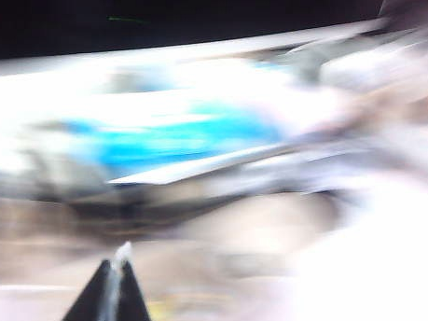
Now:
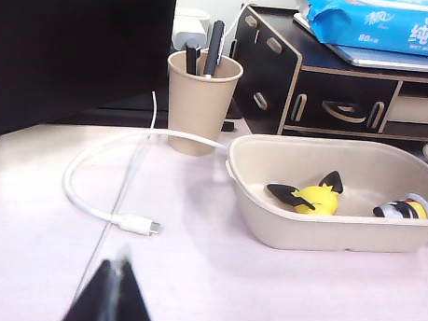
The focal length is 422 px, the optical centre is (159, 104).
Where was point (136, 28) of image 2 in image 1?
out of view
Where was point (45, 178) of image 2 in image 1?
out of view
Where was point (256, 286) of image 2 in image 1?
out of view
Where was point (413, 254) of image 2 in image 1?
out of view
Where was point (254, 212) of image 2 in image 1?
out of view
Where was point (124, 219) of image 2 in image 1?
out of view
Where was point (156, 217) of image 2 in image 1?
out of view
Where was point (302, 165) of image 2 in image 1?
hidden
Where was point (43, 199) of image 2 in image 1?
out of view
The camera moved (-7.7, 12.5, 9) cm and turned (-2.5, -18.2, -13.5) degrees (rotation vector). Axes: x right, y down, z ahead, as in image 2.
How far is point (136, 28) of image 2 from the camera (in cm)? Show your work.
Match in image 1: out of view, so can't triangulate
Estimated depth ≈ 40.3 cm
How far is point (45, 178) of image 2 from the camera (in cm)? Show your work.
Match in image 1: out of view, so can't triangulate
Estimated depth ≈ 38.6 cm
